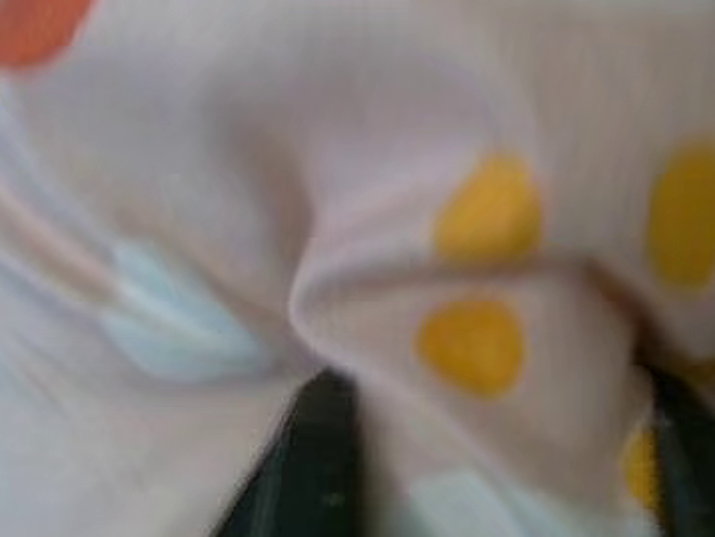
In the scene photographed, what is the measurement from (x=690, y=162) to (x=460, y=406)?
0.03 metres

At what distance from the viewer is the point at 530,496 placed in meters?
0.08

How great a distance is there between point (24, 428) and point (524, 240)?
95 millimetres

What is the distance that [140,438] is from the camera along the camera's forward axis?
124 mm

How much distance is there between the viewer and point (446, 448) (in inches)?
3.39

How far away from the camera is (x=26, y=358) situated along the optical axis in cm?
13.0

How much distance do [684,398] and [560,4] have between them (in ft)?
0.15

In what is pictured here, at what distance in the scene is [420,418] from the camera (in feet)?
0.29

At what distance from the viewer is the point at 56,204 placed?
121 mm

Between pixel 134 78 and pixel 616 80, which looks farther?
pixel 134 78

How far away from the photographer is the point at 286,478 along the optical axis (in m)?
0.09

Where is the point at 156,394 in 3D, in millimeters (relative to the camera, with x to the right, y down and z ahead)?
(-29, 18, 119)

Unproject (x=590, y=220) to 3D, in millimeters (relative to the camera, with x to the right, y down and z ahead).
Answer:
(22, -5, 77)

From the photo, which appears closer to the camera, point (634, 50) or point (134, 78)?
point (634, 50)

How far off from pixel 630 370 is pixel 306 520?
0.129 feet

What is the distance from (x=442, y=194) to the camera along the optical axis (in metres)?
0.08

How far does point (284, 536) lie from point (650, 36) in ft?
0.20

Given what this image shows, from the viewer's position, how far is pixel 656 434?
0.283ft

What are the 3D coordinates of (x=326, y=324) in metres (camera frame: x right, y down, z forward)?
(-0.003, 0.006, 0.093)
